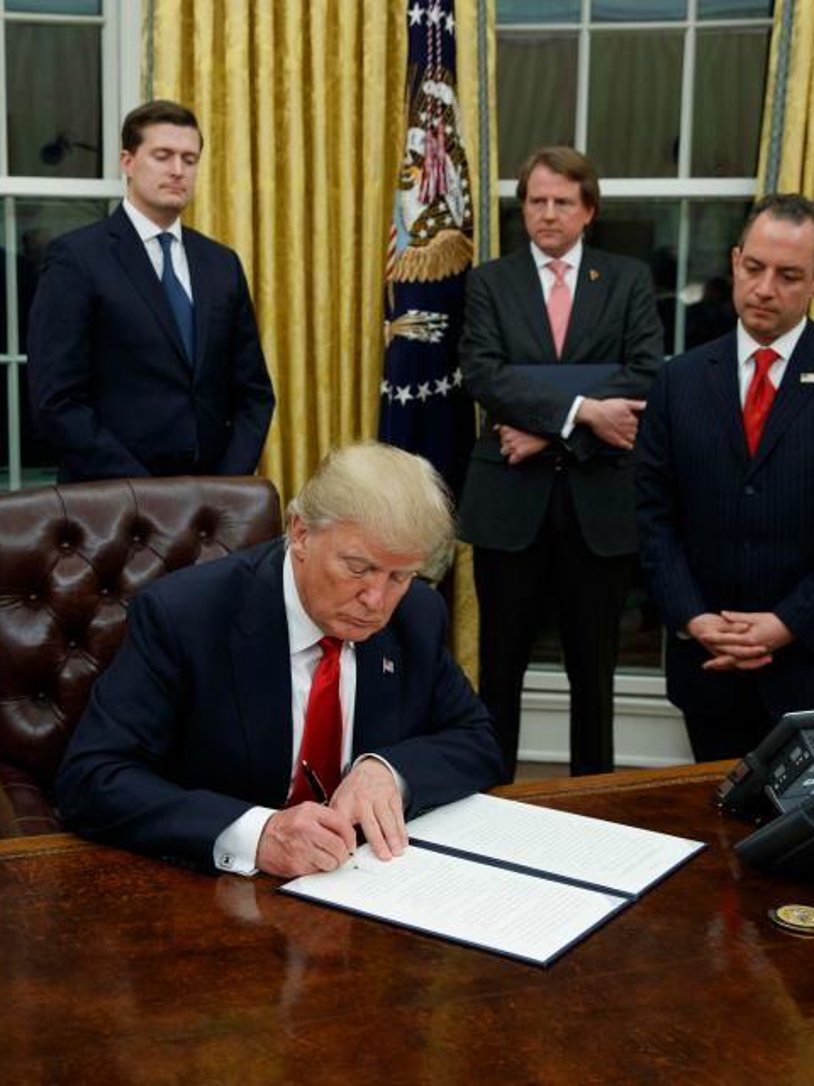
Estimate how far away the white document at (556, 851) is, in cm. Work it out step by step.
Edges: (419, 816), (672, 872)
Real span ≈ 30.6 cm
Apparent span = sqrt((672 - 419)^2 + (872 - 816)^2) = 259 px
Focal length ≈ 1500 px
Distance from the camera = focal length * real span / apparent span = 1500 * 30.6 / 259 = 177.2 cm
